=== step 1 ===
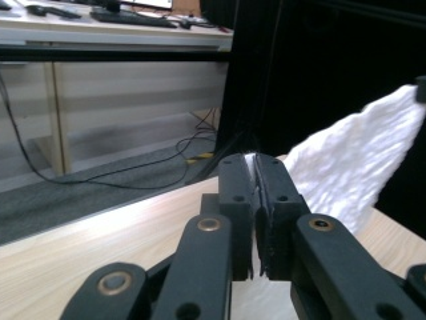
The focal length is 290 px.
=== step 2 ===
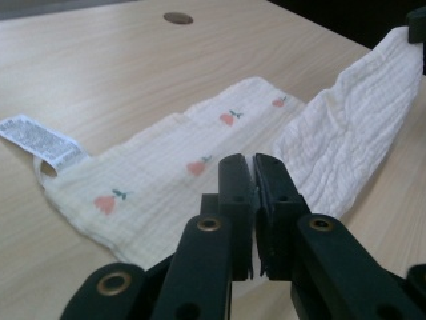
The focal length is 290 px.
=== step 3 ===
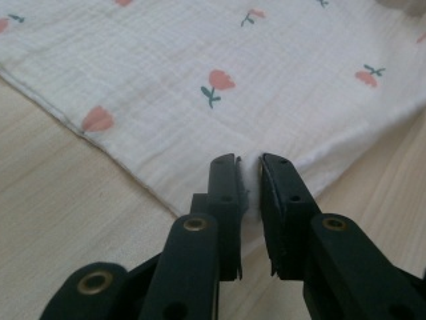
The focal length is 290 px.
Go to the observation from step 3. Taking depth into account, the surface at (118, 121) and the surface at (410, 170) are 0.17 meters apart.
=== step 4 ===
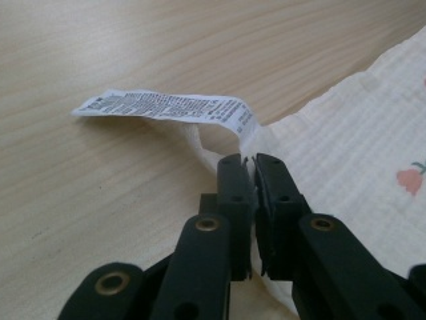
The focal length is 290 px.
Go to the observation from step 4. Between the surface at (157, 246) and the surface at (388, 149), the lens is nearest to the surface at (157, 246).
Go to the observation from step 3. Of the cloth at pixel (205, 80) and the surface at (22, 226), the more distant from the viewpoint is the cloth at pixel (205, 80).
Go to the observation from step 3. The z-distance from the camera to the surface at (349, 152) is 0.16 meters.
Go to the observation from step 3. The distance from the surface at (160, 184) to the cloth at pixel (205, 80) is 0.08 meters.
